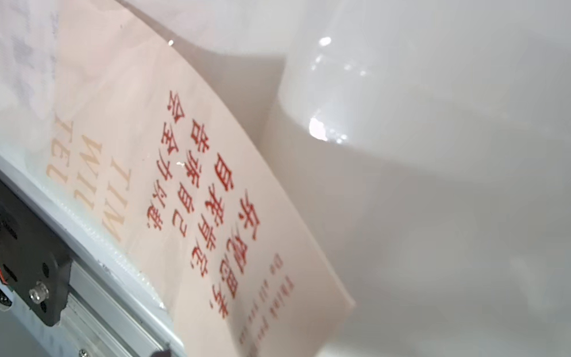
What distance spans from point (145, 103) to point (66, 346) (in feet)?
0.69

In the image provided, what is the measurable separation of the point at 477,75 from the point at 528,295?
0.05 meters

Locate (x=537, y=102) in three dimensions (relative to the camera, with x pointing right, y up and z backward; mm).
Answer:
(49, 14, -85)

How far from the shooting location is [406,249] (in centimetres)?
11.0

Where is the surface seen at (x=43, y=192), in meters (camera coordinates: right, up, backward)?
(-0.129, -0.007, -0.187)

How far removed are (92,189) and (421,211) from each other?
0.409 feet

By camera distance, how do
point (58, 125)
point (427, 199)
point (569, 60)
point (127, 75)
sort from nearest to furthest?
1. point (569, 60)
2. point (427, 199)
3. point (127, 75)
4. point (58, 125)

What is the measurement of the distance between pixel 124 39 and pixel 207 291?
3.15 inches

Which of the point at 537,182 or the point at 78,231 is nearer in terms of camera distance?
the point at 537,182

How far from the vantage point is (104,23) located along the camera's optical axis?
4.77 inches

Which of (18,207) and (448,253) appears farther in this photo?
(18,207)

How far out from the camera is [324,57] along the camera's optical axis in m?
0.10

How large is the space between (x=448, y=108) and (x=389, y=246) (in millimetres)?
39

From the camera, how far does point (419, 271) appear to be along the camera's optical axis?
4.39 inches

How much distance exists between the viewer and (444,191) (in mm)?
99

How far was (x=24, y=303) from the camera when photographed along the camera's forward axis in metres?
0.24

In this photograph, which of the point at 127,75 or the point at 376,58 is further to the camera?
the point at 127,75

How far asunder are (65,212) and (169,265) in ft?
0.33

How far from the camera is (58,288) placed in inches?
8.25

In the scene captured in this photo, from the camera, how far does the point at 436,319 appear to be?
4.55 inches

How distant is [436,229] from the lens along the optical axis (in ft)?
0.34

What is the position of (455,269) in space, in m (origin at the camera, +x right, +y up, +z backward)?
(0.041, -0.021, -0.107)

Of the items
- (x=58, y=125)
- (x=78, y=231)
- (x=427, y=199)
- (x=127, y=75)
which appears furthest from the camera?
(x=78, y=231)
